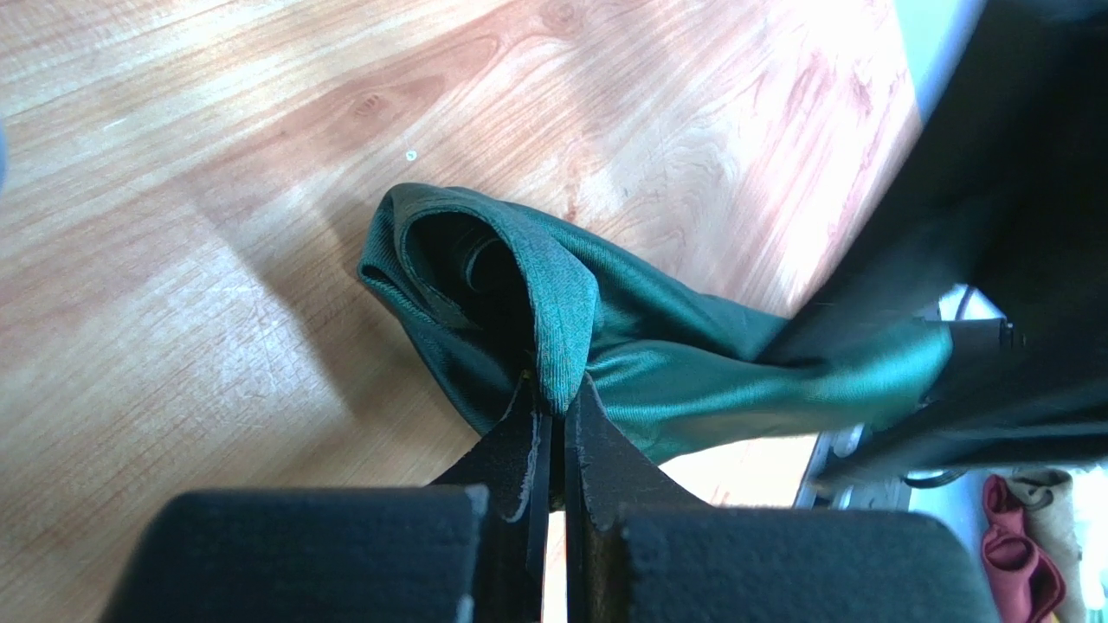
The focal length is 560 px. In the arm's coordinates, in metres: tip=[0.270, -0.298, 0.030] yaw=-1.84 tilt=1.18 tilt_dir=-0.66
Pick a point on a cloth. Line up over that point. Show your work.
Cloth: at (556, 279)
Going straight down, the gripper lands at: (504, 389)
Offset right in the picture ~ -0.018 m (measured parallel to the ground, though from here the point appears right of the landing spot)
Offset up in the picture ~ 0.024 m
Picture right, in the arm's axes = (cos(yaw), sin(yaw)) = (cos(-1.84), sin(-1.84)) = (-0.266, -0.964)
Picture up, in the arm's axes = (-sin(yaw), cos(yaw)) = (0.964, -0.266)
Move = offset right * picture right + offset up * picture up = -0.018 * (-0.266, -0.964) + 0.024 * (0.964, -0.266) = (0.028, 0.011) m
Target = tip + move = (0.270, -0.298) + (0.028, 0.011) = (0.298, -0.287) m
Distance to move = sqrt(0.028**2 + 0.011**2) = 0.030 m
Lined up before moving (within 0.02 m)? 0.030 >= 0.02, so no
